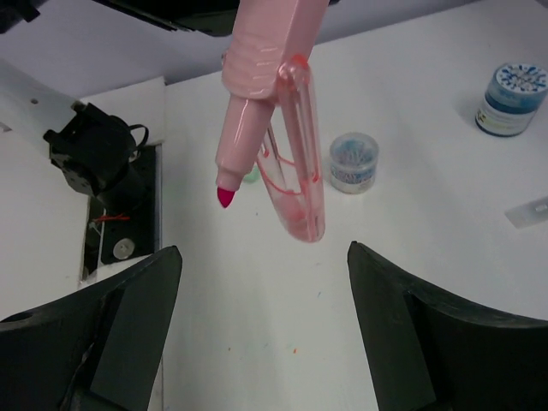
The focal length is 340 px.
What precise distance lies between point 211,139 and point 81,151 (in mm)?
209

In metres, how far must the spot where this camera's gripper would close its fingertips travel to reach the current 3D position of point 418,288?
0.071

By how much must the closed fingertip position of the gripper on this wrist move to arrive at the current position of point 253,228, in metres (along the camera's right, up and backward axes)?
(-0.024, -0.007, -0.284)

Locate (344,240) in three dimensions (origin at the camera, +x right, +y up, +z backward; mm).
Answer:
(82, -38, -403)

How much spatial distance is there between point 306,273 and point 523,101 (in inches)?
12.93

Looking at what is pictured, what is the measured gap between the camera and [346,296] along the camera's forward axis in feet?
1.199

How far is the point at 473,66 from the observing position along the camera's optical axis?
53.2cm

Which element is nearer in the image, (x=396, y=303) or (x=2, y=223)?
(x=396, y=303)

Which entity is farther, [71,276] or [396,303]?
[71,276]

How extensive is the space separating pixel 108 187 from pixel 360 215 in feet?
1.025

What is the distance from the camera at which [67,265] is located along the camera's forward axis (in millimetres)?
453

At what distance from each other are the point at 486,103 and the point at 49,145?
525mm

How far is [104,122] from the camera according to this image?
0.383 m

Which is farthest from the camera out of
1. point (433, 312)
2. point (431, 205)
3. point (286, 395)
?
point (431, 205)

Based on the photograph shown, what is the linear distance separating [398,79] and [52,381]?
0.588m

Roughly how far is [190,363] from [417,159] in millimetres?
372

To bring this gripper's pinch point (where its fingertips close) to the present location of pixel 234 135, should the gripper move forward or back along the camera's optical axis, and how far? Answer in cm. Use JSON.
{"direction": "back", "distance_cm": 5.6}

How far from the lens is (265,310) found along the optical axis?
1.222 ft

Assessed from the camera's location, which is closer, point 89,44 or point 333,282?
point 333,282

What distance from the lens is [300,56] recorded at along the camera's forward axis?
8.4 cm

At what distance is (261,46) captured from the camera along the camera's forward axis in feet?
0.275

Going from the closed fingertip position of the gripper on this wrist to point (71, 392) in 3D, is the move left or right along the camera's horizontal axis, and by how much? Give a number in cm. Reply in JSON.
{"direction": "left", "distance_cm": 3.8}

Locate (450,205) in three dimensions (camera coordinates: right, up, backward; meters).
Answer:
(0.211, 0.004, -0.405)

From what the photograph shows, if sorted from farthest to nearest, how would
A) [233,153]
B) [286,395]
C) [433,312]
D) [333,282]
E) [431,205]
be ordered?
[431,205] > [333,282] > [286,395] > [233,153] > [433,312]

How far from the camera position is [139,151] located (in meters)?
0.538

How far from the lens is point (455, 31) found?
588 millimetres

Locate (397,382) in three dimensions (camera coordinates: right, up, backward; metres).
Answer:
(0.033, -0.048, -0.091)
